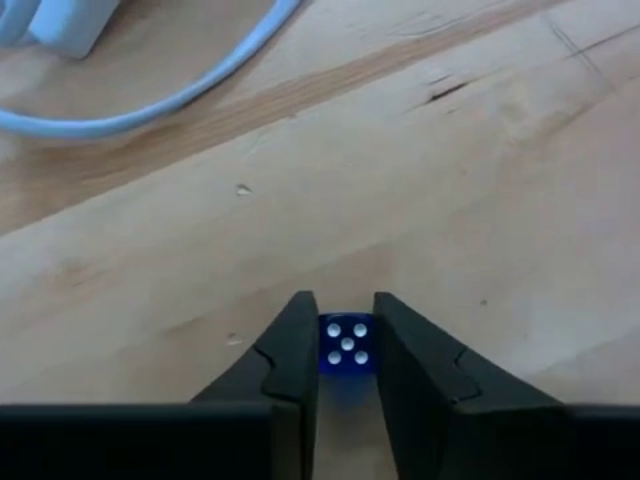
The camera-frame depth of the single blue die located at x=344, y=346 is 9.3 cm.
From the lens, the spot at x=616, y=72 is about 10.4 cm away.
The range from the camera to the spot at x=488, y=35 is 10.8 cm.
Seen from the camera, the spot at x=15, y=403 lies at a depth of 9.9 cm.
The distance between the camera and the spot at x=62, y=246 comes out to 10.5 cm.
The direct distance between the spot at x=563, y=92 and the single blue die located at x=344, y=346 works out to 7.9 cm.
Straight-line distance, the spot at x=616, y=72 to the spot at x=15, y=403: 16.3 cm.
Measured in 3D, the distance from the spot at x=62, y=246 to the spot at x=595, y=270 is 12.6 cm.
